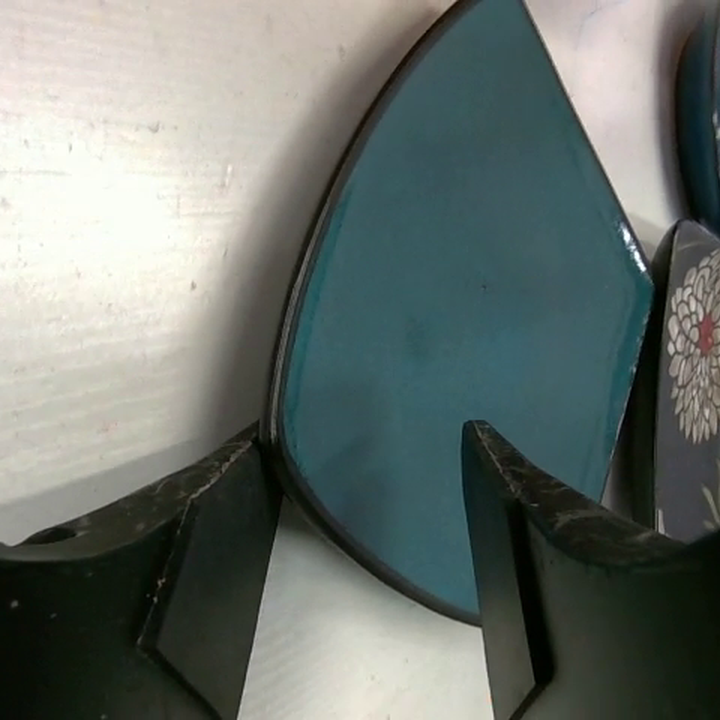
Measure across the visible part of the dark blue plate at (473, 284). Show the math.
Physical size ≈ 18.9 cm
Edge pixels: (395, 587), (539, 40)
Size in pixels = √((539 - 395)² + (587 - 40)²) = 566 px
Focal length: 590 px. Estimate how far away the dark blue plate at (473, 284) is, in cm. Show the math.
Depth = focal length · physical size / size in pixels = 590 · 18.9 / 566 = 19.7 cm
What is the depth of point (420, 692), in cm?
20.0
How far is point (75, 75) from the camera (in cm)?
11.5
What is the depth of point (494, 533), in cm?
9.7
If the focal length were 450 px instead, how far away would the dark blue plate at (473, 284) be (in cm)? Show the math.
Depth = focal length · physical size / size in pixels = 450 · 18.9 / 566 = 15.0 cm
